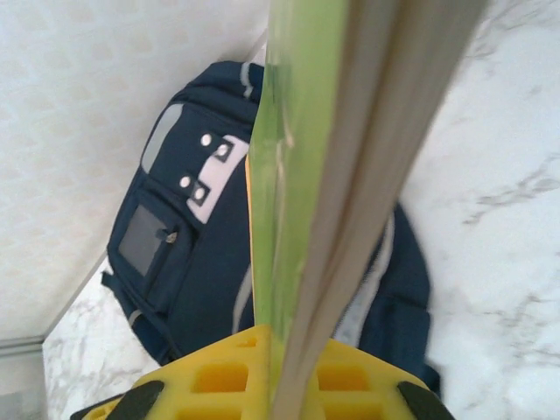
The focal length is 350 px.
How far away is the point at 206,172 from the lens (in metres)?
0.42

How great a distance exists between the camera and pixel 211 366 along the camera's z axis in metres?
0.07

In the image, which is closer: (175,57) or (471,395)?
(471,395)

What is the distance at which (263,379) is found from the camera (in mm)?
65

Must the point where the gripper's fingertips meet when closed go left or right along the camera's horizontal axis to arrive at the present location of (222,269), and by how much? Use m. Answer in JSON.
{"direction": "left", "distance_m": 0.060}

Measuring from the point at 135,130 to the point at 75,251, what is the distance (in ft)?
0.99

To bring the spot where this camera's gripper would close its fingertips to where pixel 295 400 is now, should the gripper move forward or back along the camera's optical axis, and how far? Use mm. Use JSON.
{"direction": "back", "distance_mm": 35}

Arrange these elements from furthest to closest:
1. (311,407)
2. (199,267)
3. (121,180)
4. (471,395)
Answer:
1. (121,180)
2. (199,267)
3. (471,395)
4. (311,407)

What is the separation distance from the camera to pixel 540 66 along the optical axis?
258mm

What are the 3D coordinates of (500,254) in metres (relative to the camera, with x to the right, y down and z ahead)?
(0.166, 0.031, 0.258)

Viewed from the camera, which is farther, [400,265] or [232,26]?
[232,26]

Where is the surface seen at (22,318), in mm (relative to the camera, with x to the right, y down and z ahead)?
(-569, 235, 755)

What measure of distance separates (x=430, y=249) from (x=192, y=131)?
12.52 inches

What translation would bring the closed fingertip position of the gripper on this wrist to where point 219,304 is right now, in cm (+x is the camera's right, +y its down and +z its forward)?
(-6.3, 5.9, 26.1)

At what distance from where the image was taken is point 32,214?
0.55m

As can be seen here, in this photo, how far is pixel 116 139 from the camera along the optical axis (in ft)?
1.68

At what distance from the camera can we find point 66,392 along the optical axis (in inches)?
27.64

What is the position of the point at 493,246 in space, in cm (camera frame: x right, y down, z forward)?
(16.3, 2.6, 26.2)

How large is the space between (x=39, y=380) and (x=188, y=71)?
0.82 meters

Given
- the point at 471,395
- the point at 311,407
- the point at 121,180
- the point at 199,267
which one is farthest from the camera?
the point at 121,180

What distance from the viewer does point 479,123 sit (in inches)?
11.01

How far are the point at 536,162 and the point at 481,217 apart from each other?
5.4cm

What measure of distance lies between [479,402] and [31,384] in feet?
3.13

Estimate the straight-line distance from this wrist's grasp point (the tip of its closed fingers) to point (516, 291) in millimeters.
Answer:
232

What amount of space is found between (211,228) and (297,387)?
0.33m

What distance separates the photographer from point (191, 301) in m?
0.38
